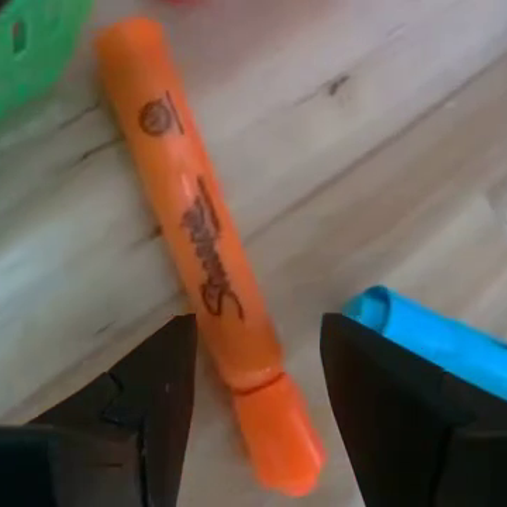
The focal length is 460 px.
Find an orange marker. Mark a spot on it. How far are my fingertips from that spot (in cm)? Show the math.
Where the fingertips would meet: pixel (263, 337), depth: about 11.0 cm
Orange marker: pixel (206, 282), depth: about 10.8 cm
Forward = object depth - fingertip depth = 10.8 - 11.0 = -0.2 cm
Right of the fingertips: about -1.4 cm
Down from the fingertips: about -1.3 cm
Total distance = sqrt(forward^2 + right^2 + down^2) = sqrt((-0.2)^2 + (-1.4)^2 + (-1.3)^2) = 1.9 cm
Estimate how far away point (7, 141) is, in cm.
11.2
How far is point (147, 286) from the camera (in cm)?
11.8
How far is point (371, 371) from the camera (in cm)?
8.0
